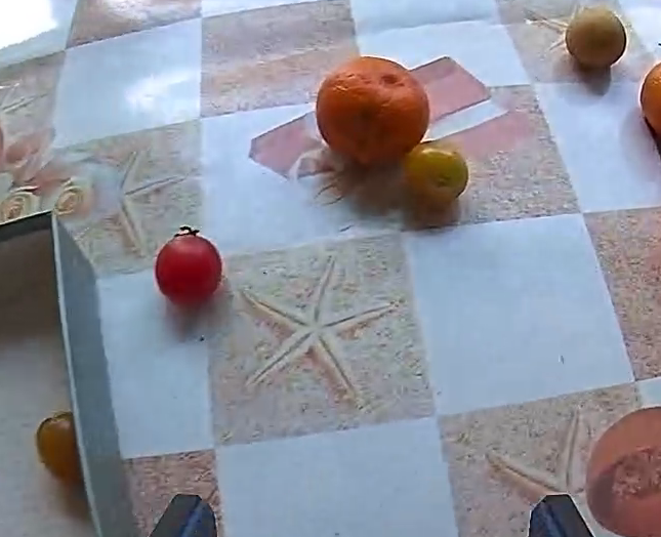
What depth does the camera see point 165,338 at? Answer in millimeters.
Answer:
I'd say 197 mm.
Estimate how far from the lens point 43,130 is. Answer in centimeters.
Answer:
Approximately 24.5 cm.
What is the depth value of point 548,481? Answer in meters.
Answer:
The depth is 0.168 m.
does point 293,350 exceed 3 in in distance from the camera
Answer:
yes
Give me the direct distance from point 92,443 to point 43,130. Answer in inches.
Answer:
About 5.9 in, straight-line.
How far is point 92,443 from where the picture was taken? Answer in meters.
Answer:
The depth is 0.156 m.
